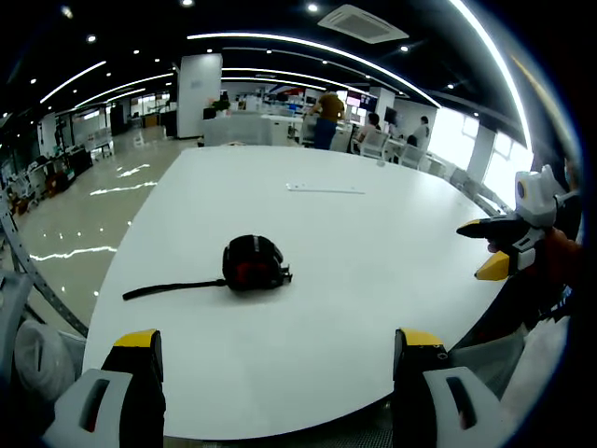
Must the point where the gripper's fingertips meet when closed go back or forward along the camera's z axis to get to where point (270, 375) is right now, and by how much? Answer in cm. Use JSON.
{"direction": "forward", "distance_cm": 8.8}

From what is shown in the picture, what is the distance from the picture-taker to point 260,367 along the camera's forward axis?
211mm

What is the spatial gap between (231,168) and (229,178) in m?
0.108

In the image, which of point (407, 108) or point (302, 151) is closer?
point (302, 151)

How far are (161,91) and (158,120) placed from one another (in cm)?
104.3

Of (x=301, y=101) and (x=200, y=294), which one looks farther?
(x=301, y=101)

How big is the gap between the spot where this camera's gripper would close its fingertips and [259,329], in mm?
161

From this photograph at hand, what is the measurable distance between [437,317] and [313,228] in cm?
34.4

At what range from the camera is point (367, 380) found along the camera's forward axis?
0.201 metres

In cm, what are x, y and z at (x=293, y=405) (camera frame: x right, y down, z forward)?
(0.8, 20.2, 17.4)

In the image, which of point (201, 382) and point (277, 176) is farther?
point (277, 176)

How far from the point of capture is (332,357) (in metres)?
0.231

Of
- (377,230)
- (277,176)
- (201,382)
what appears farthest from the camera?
(277,176)

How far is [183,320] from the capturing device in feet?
0.796

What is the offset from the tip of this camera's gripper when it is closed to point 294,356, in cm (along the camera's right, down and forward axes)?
(0.7, 9.9, 11.3)

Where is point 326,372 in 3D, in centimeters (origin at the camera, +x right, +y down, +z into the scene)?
(5.2, 17.8, 21.2)

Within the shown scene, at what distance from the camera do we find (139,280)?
0.904ft

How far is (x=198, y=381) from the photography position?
0.179 metres

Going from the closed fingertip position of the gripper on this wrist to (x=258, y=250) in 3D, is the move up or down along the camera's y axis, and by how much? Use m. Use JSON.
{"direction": "up", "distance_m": 0.040}

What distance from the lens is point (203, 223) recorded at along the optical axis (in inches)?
16.72

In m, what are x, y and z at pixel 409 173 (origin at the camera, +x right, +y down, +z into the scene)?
(0.899, -0.466, 1.201)

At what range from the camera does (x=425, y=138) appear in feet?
10.009

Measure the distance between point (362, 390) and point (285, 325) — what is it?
0.485 ft

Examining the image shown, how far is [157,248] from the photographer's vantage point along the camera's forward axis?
342 mm

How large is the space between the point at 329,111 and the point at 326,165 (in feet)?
8.074

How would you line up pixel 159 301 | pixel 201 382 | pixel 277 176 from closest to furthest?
pixel 201 382
pixel 159 301
pixel 277 176

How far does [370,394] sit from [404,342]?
192 millimetres
